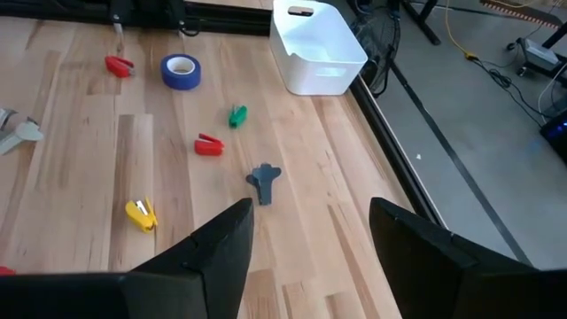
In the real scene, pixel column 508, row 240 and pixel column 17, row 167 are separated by 197.3 cm, point to point.
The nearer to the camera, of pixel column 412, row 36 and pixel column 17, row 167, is pixel column 17, row 167.
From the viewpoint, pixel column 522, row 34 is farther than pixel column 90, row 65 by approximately 295.7 cm.
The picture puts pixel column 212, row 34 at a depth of 56.8 cm.
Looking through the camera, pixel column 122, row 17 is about 49.4 cm away.
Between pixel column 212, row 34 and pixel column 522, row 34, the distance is 428.6 cm.
